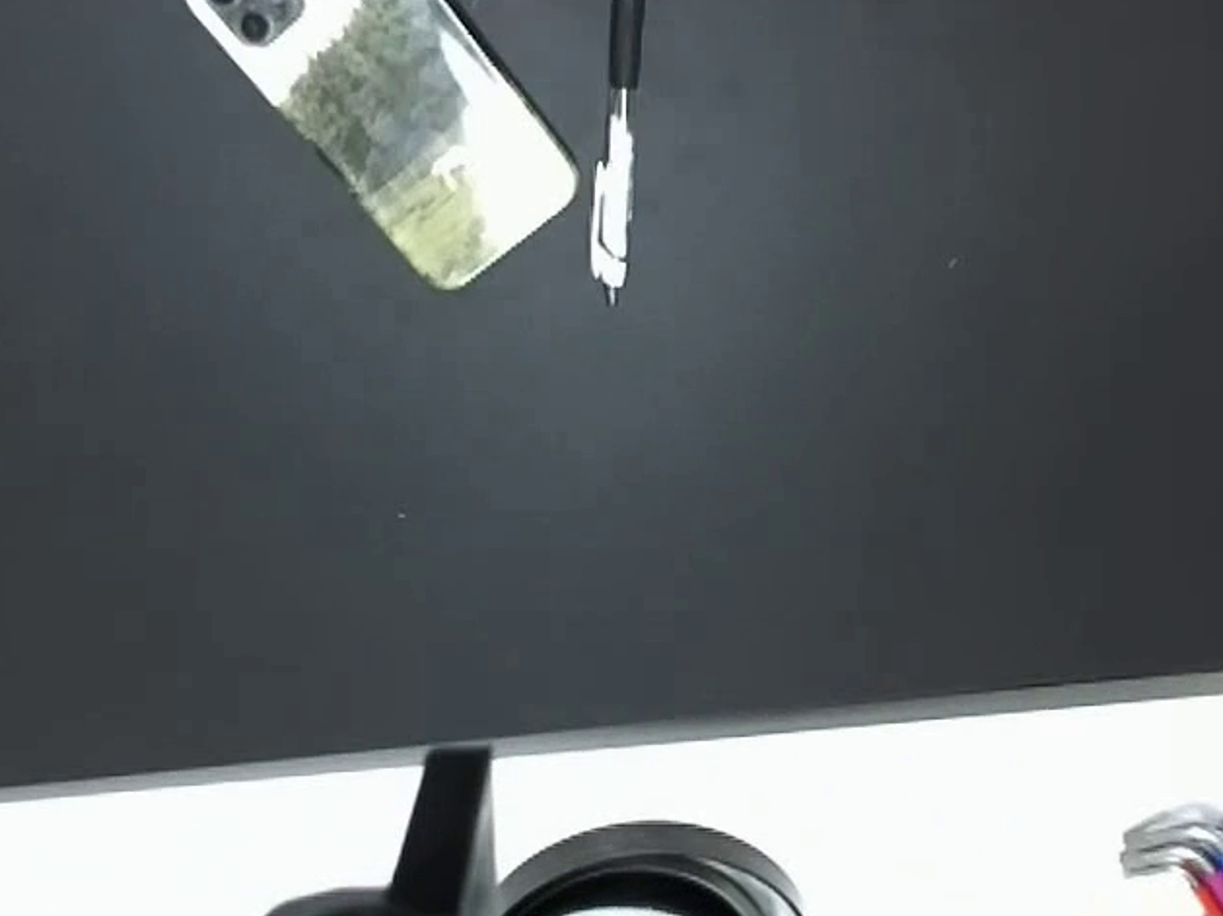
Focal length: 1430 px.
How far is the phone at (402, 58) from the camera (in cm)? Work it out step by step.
Physical size ~ 7.1 cm
Endpoints: (309, 140), (455, 13)
Size in the image = sqrt((455 - 309)**2 + (140 - 13)**2) = 194 px
Distance from the camera = focal length * physical size / size in the image = 1430 * 7.1 / 194 = 52.3 cm
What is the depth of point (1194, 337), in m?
0.618
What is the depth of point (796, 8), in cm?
53.0
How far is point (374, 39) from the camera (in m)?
0.515
